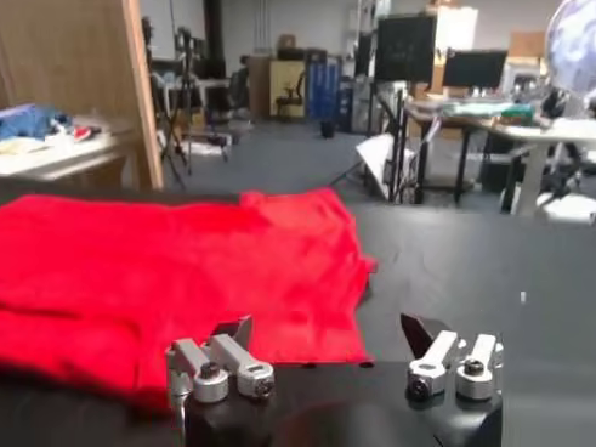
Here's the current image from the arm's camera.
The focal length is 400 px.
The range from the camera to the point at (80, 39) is 141 cm.
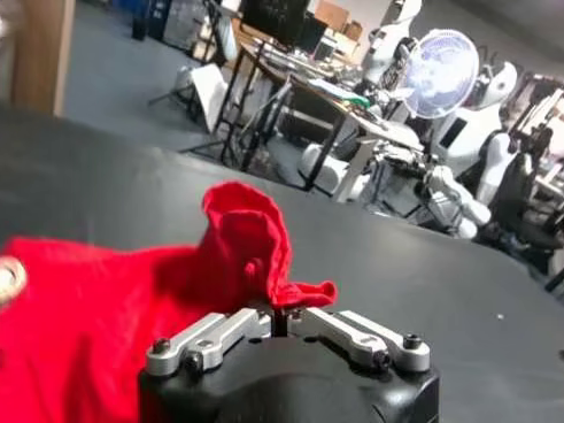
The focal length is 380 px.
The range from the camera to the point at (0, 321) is 24 cm.
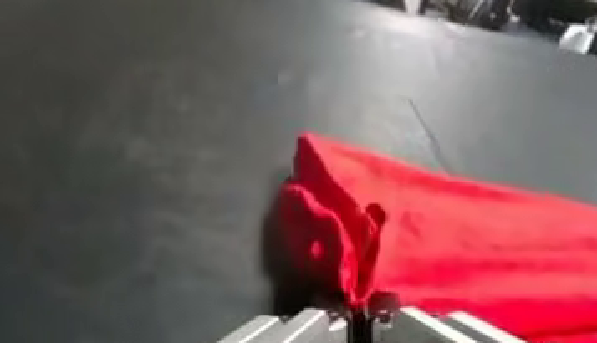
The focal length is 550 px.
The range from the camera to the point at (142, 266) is 23 cm.
